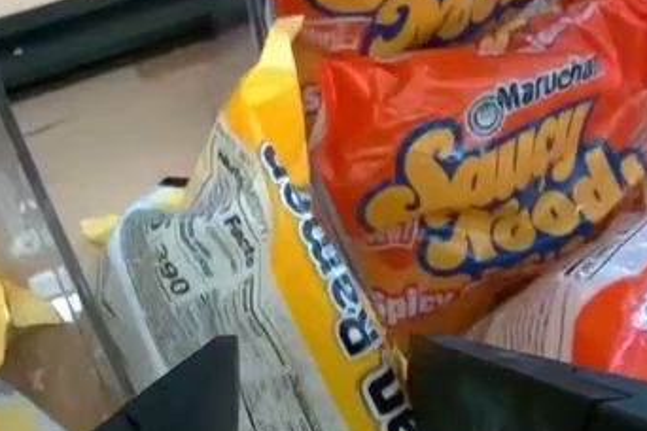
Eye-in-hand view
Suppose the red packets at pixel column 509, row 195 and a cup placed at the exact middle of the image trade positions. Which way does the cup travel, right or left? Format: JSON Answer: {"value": "right"}
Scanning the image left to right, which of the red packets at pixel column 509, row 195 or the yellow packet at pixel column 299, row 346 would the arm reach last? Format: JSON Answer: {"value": "the red packets"}
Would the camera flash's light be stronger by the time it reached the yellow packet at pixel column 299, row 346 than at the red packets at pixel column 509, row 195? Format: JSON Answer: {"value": "yes"}
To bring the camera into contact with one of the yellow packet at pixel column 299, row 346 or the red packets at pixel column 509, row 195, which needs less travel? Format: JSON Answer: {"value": "the yellow packet"}
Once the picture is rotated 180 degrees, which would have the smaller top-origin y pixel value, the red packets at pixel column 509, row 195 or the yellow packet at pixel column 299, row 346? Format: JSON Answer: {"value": "the yellow packet"}
